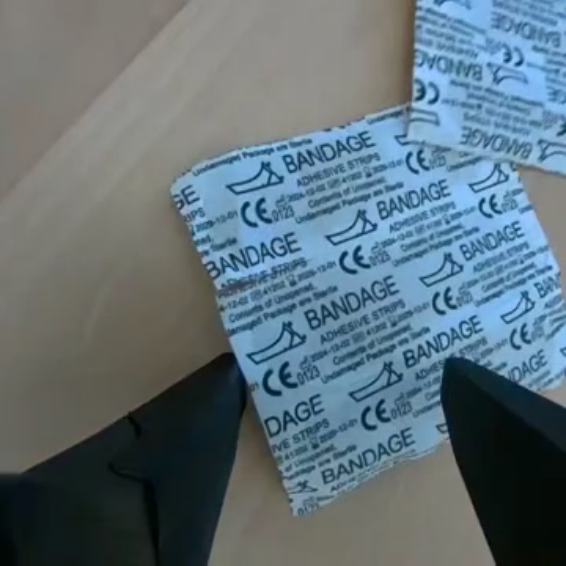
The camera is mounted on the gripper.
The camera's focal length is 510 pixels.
Measured from the camera, the bandage packet located at [374, 307] is 109 millimeters away.
The side-to-side move that centers the gripper on the bandage packet located at [374, 307] is 7 millimeters right.
Seen from the wrist camera, the bandage packet located at [374, 307] sits off the gripper axis vertically, at 14 millimeters up.
